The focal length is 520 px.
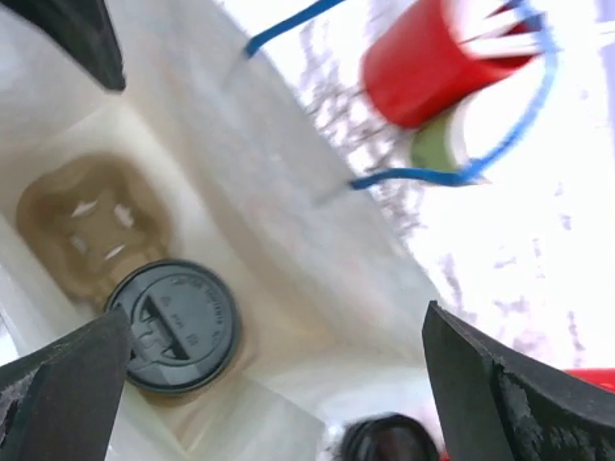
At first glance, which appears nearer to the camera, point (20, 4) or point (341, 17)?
point (20, 4)

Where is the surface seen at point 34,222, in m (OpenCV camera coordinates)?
(-0.215, -0.006, 0.400)

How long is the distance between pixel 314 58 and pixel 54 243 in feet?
1.034

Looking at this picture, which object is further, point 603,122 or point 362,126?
point 603,122

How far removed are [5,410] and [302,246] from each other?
0.810ft

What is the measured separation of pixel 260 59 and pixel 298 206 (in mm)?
90

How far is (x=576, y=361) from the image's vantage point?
1.984 feet

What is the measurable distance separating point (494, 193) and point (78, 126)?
17.44 inches

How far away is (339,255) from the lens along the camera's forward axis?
296 mm

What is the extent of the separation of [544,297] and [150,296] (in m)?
0.466

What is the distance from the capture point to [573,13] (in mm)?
677

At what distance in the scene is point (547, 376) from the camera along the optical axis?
9.3 centimetres

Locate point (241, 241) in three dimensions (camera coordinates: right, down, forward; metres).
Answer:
(-0.058, 0.009, 0.450)

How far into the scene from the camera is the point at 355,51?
56.3cm

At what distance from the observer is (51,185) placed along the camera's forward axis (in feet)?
1.344

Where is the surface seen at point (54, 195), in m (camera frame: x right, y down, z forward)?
(-0.203, -0.028, 0.410)

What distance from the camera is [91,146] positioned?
434 millimetres

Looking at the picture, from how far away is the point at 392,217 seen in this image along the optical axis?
1.811 feet

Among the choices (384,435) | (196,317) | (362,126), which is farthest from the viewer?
(362,126)

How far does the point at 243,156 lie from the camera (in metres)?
0.306

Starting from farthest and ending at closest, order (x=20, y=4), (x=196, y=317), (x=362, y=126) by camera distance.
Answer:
(x=362, y=126) → (x=196, y=317) → (x=20, y=4)

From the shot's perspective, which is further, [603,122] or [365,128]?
[603,122]

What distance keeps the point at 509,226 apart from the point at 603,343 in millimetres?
191
